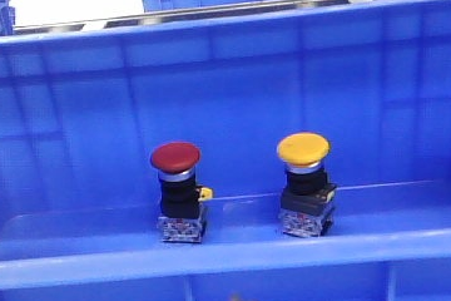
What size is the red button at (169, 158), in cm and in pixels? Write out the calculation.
Real size ≈ 3.8 cm
Endpoints: (150, 158), (199, 158)
Size in the image = 199 − 150 = 49 px
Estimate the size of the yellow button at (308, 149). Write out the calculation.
Real size ≈ 3.8 cm
Endpoints: (277, 149), (328, 149)
Size in the image = 328 − 277 = 51 px
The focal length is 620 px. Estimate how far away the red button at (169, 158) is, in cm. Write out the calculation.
Distance from the camera = focal length × real size ÷ size in the image = 620 × 3.8 ÷ 49 = 48.1 cm
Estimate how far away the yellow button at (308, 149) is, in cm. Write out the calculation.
Distance from the camera = focal length × real size ÷ size in the image = 620 × 3.8 ÷ 51 = 46.2 cm
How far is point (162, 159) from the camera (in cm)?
47.1
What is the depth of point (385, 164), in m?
0.53
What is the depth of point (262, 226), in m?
0.51
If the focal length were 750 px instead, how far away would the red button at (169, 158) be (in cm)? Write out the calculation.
Distance from the camera = focal length × real size ÷ size in the image = 750 × 3.8 ÷ 49 = 58.2 cm
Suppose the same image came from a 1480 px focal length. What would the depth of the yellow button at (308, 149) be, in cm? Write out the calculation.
Distance from the camera = focal length × real size ÷ size in the image = 1480 × 3.8 ÷ 51 = 110.3 cm
